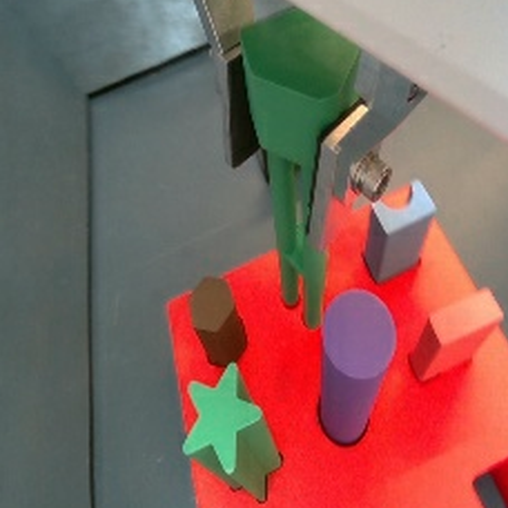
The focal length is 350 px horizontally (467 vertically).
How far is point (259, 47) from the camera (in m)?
0.124
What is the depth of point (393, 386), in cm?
24.2
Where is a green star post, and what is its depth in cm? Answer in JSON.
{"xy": [228, 426], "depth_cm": 14.8}
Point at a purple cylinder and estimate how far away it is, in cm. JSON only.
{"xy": [355, 359], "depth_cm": 15.3}
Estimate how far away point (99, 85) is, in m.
0.503
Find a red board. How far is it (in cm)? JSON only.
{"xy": [440, 437], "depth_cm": 22.5}
